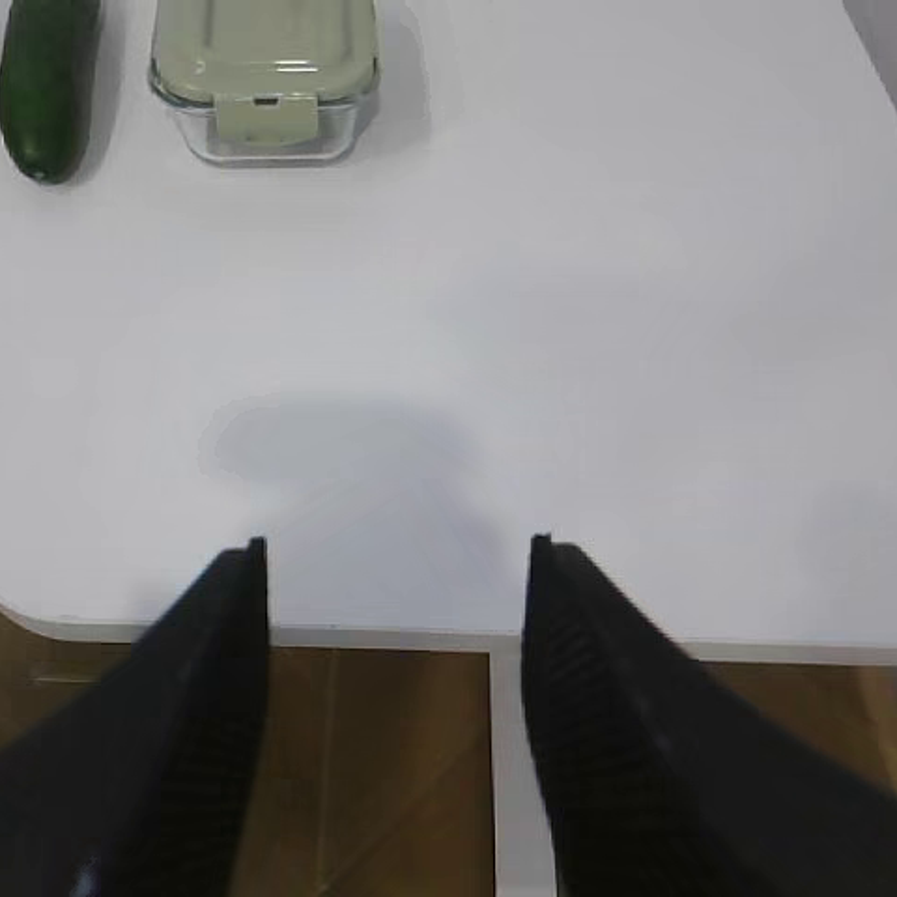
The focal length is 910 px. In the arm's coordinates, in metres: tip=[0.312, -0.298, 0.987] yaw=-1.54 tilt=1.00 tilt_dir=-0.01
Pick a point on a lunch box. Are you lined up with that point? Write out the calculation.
Lunch box: at (264, 77)
Where the gripper would land if lowered straight down: (345, 842)
Error right in the image: about -0.041 m
Error up in the image: about 0.309 m
Image right, in the arm's axes = (cos(yaw), sin(yaw)) = (cos(-1.54), sin(-1.54)) = (0.031, -1.000)
Image up, in the arm's axes = (-sin(yaw), cos(yaw)) = (1.000, 0.031)
Move = error right * image right + error up * image up = -0.041 * (0.031, -1.000) + 0.309 * (1.000, 0.031) = (0.308, 0.051) m
New position = tip + move = (0.312, -0.298) + (0.308, 0.051) = (0.620, -0.247) m
Distance to move = sqrt(0.308^2 + 0.051^2) = 0.312 m
Lined up (within 0.02 m)? 0.312 >= 0.02, so no
